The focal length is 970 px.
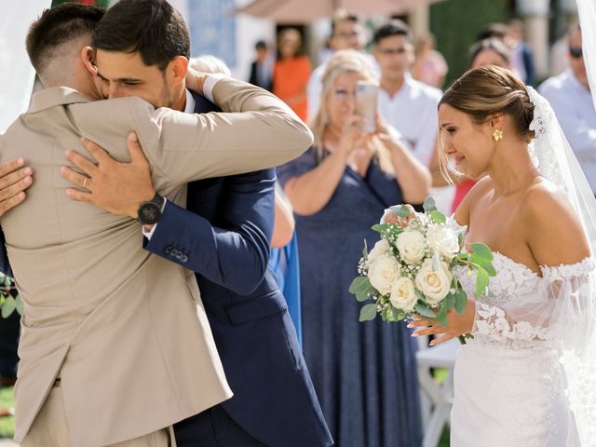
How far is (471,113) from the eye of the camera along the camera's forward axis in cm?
312

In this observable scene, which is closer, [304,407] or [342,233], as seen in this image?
[304,407]

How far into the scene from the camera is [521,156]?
10.5ft

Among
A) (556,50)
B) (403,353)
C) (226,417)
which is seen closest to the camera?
(226,417)

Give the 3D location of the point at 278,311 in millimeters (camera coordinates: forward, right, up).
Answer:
(2760, -54, -250)

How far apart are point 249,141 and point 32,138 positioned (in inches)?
22.0

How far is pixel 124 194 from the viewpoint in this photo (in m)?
2.39

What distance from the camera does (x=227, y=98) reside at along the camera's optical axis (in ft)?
8.79

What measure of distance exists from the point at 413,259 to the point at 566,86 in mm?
3535

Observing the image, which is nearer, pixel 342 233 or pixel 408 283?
pixel 408 283

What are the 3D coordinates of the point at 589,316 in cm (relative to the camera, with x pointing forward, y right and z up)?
(300, 90, -29)

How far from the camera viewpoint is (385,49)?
23.0ft

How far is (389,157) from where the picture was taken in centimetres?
490

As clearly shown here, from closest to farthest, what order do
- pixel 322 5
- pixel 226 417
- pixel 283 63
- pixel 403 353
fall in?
pixel 226 417 → pixel 403 353 → pixel 322 5 → pixel 283 63

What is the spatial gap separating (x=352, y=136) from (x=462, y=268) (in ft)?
6.01

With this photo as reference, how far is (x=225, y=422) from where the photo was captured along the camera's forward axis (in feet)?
8.74

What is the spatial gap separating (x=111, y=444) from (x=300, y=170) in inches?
106

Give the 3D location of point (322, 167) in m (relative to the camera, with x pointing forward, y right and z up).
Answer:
(4.82, 0.12, 0.28)

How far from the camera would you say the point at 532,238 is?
303cm

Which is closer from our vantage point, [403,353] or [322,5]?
[403,353]

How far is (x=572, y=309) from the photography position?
2.99m

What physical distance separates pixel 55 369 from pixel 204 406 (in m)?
0.39

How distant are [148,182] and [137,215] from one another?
3.5 inches
